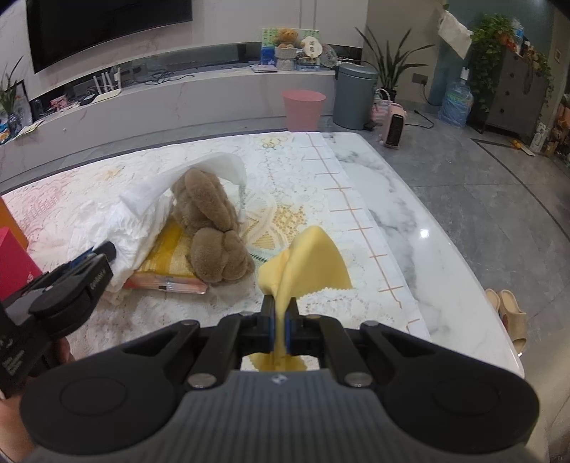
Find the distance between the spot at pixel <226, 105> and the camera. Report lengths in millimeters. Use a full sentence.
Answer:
In this image, the depth of the spot at pixel <226, 105> is roughly 1482mm.
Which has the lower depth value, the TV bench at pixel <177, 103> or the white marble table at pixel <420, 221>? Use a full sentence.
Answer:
Depth-wise, of the TV bench at pixel <177, 103> and the white marble table at pixel <420, 221>, the nearer is the white marble table.
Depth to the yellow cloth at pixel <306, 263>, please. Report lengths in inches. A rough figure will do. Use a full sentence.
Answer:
The range from the camera to the yellow cloth at pixel <306, 263> is 5in.
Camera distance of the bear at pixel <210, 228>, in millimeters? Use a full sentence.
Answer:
Relative to the camera, the bear at pixel <210, 228> sits at a depth of 236mm.
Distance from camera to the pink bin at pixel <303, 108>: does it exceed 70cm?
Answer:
yes
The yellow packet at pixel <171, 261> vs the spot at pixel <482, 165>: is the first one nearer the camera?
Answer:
yes
